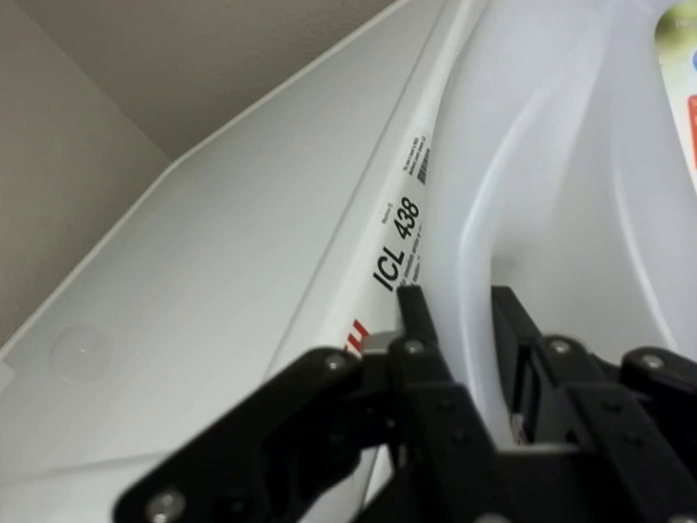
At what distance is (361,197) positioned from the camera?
294 mm

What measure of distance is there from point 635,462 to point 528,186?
112 mm

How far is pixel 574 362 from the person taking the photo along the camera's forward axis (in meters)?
0.120

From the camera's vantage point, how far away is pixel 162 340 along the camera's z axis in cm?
34.0

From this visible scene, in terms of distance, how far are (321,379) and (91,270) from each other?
2.259ft

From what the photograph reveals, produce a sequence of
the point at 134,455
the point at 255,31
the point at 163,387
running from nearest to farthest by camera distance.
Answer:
the point at 134,455 → the point at 163,387 → the point at 255,31

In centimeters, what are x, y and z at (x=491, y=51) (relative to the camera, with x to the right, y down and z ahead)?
(4.7, -6.9, 18.0)

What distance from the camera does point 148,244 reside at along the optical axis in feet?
1.965

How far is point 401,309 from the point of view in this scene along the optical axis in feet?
0.495

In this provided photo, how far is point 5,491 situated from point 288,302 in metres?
0.217

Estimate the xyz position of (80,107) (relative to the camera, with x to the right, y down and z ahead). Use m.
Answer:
(-0.482, -0.276, 0.992)

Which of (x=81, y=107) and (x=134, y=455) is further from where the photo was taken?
(x=81, y=107)

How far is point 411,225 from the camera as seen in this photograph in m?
0.278

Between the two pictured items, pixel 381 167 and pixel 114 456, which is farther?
pixel 381 167

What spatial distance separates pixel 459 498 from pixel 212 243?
0.376 meters

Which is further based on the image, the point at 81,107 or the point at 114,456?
the point at 81,107

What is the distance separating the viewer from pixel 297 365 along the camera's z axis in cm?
11.9

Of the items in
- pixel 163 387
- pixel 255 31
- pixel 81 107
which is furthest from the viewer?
pixel 81 107

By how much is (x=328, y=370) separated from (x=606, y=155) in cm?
13.2

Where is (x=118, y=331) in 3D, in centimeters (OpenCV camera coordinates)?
(-17.6, 5.4, 42.1)

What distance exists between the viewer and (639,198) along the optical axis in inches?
7.26

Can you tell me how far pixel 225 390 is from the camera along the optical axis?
0.238 metres

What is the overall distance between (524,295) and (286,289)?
12.9cm
